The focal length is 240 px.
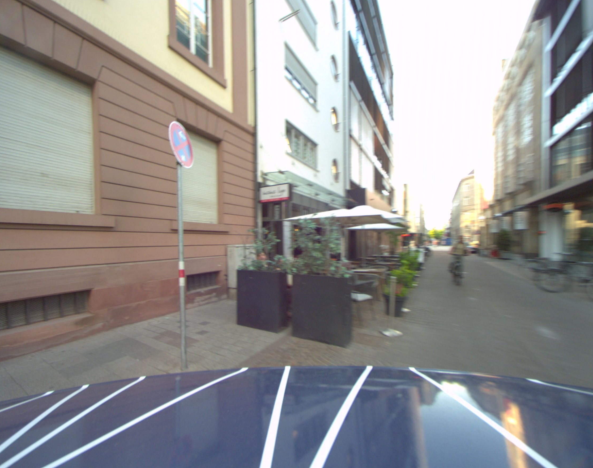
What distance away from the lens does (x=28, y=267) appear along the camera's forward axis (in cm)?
306

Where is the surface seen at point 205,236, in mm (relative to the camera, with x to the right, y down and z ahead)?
(-2155, 64, 5573)

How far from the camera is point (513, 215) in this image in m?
23.7

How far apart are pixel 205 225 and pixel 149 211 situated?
4.95ft

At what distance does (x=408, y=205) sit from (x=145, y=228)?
69.0m

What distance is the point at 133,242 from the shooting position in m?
4.24

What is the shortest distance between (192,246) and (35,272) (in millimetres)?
2488

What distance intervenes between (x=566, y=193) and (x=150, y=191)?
18.2 m

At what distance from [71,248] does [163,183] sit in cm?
190

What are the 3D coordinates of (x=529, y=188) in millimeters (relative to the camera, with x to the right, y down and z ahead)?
(17977, -3462, 19614)

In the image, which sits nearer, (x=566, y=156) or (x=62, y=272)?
(x=62, y=272)

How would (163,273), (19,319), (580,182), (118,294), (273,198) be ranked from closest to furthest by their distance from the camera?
1. (19,319)
2. (118,294)
3. (163,273)
4. (273,198)
5. (580,182)

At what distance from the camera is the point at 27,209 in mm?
3242

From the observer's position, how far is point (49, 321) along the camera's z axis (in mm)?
3362

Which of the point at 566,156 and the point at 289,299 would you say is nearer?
the point at 289,299

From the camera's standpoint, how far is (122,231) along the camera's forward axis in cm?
410

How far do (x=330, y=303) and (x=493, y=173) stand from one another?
4219 cm

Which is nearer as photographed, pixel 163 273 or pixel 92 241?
pixel 92 241

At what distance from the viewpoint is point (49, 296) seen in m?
3.20

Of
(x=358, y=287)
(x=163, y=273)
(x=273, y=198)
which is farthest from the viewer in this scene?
(x=273, y=198)

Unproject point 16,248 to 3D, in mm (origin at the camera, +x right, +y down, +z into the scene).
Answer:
(-3633, 191, 2981)

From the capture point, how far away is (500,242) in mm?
18711

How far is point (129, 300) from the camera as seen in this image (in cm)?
408
